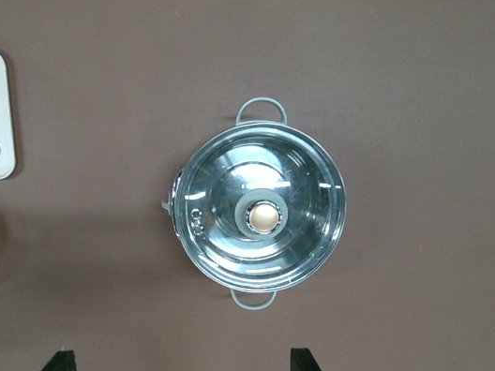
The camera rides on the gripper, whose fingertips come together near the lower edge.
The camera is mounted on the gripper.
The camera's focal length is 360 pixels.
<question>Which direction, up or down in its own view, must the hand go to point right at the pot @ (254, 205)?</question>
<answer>up</answer>
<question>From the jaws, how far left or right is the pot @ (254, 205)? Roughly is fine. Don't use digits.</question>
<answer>right: seven centimetres</answer>
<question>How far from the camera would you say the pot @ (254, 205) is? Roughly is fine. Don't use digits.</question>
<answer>forty-six centimetres</answer>
